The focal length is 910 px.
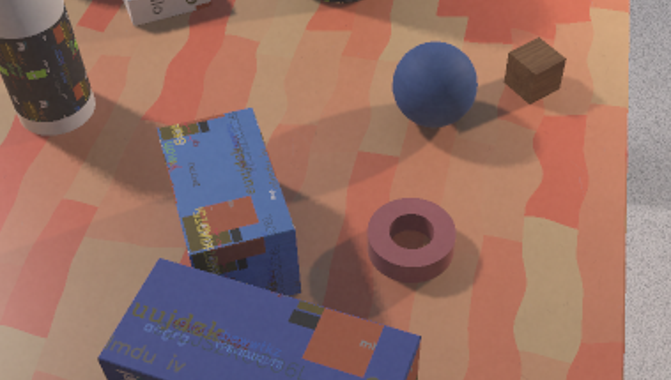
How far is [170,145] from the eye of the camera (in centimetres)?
63.1

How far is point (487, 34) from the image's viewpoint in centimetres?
81.0

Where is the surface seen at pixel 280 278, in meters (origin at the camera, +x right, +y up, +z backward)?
(-0.037, -0.060, -0.613)

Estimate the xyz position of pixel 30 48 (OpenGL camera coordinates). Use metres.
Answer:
(-0.222, 0.103, -0.676)

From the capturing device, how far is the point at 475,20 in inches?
32.42

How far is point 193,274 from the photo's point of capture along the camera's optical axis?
0.561 meters

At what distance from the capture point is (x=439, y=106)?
693 mm

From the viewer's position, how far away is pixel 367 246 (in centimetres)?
65.7

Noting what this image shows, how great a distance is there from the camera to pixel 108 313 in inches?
24.68

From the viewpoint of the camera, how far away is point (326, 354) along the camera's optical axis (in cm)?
52.1

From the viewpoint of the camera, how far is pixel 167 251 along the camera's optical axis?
661mm
